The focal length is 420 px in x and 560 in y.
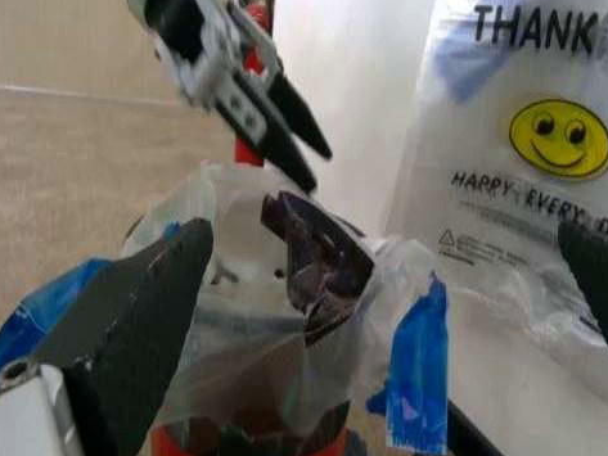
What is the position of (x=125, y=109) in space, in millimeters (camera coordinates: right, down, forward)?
(-833, -415, 2029)

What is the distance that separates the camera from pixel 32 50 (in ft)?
6.582

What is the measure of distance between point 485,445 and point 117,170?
1217 millimetres

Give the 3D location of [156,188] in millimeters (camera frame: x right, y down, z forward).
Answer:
(-437, -88, 1286)

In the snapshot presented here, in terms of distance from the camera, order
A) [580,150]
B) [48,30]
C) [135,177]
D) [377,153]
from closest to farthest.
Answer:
[580,150], [377,153], [135,177], [48,30]

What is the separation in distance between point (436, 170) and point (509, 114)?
9.4cm

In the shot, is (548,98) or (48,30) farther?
(48,30)

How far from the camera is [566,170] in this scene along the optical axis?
41.9 centimetres

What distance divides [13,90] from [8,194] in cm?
114.5

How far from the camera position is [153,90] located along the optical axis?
223.6 centimetres

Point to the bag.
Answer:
(307, 298)

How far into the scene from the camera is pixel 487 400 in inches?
20.99

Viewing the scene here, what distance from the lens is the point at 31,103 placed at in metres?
1.874

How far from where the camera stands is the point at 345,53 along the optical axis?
2.594 ft

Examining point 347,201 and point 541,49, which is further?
point 347,201

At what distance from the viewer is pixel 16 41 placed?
1.976m

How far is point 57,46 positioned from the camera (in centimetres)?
203.3

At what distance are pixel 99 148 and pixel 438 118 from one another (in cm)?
137.5
